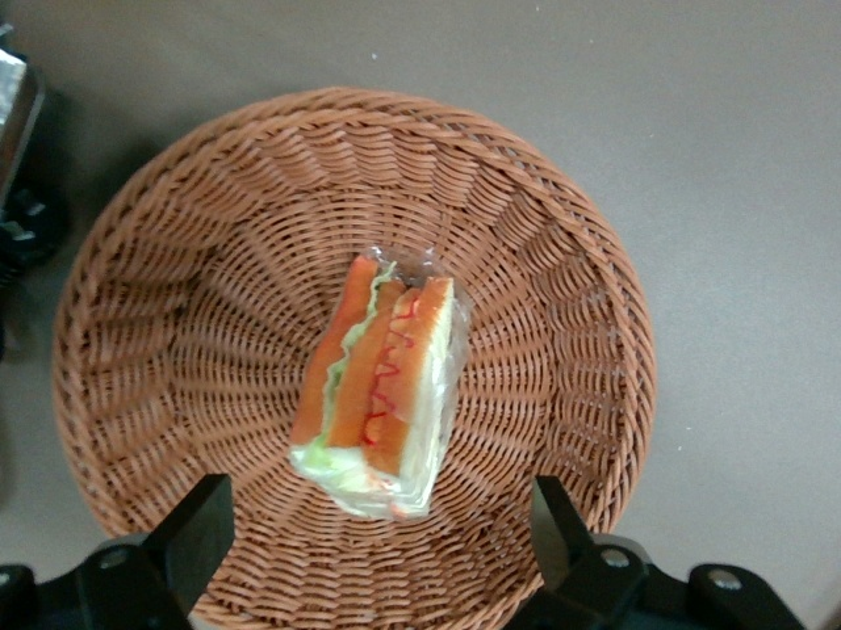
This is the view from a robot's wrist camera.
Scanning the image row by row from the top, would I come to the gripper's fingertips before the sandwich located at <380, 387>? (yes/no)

No.

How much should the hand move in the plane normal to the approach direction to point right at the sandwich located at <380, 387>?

0.004 meters left, 0.023 meters up.

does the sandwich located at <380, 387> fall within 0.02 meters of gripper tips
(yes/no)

No.

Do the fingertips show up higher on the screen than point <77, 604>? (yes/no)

Yes.

